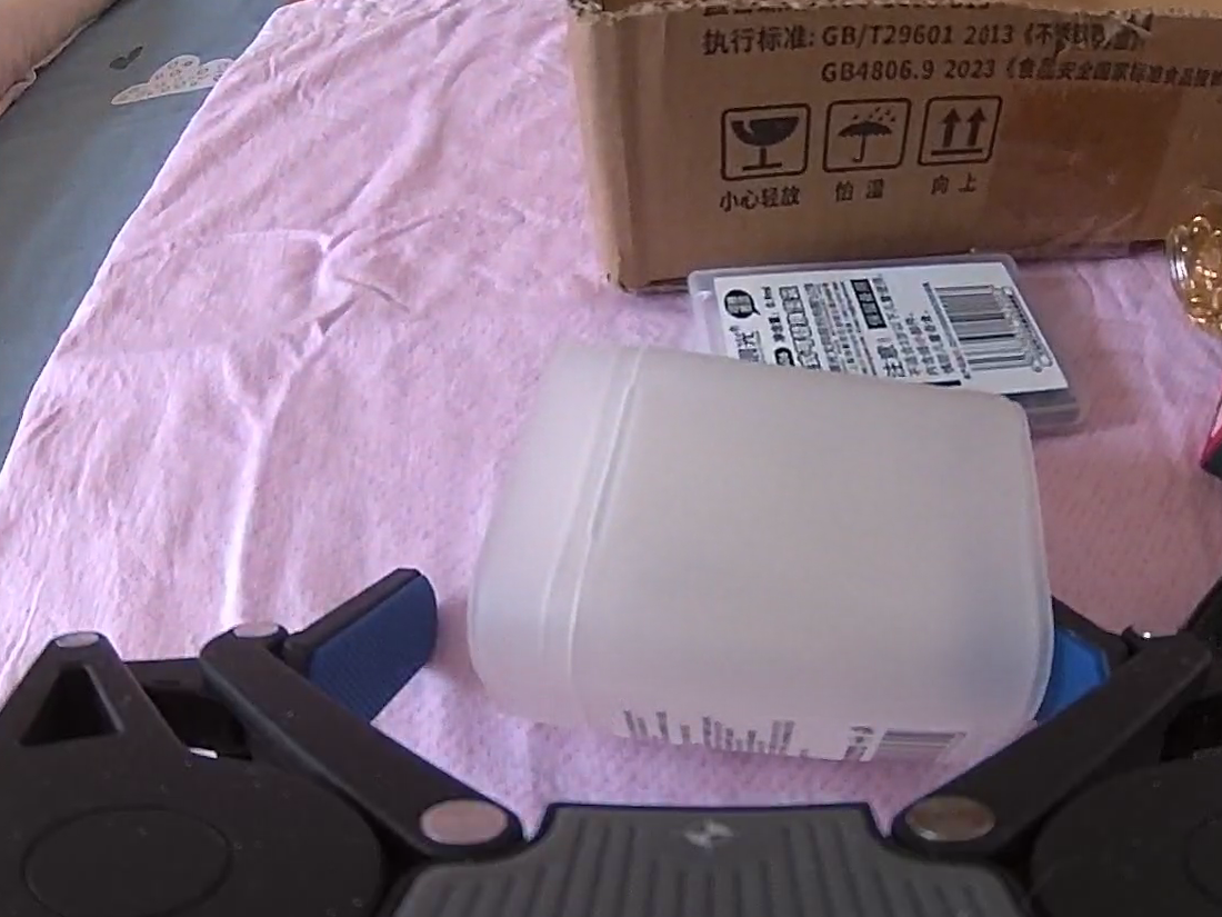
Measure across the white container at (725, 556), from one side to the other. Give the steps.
True size ~ 5.9 cm
Edges: (744, 750), (795, 369)
Size in the image = sqrt((795 - 744)**2 + (750 - 369)**2) = 384 px
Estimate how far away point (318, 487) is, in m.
0.171
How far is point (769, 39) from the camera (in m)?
0.163
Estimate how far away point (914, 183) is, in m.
0.197
